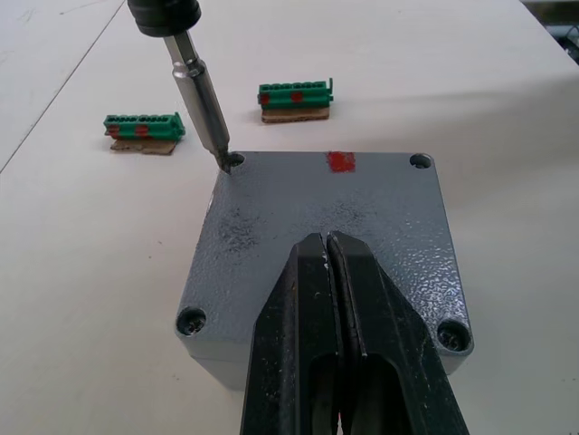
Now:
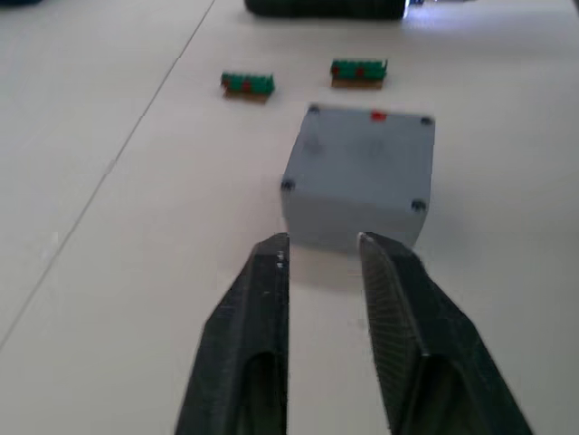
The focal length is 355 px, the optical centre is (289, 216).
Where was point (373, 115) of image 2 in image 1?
moved
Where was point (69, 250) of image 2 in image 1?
out of view
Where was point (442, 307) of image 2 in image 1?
on the gripper
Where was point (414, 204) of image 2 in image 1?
moved
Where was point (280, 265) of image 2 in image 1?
on the gripper
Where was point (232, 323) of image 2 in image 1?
on the gripper
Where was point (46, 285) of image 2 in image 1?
out of view
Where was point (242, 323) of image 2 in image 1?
on the gripper
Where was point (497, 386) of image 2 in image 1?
on the gripper
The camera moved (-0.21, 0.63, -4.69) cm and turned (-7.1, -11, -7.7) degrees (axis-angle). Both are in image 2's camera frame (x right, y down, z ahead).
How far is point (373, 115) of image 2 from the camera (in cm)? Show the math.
Same point in image 1: it moved, so can't triangulate
Estimated depth ≈ 20.0 cm
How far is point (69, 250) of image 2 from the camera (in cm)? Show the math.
Same point in image 1: out of view, so can't triangulate
Estimated depth ≈ 24.0 cm
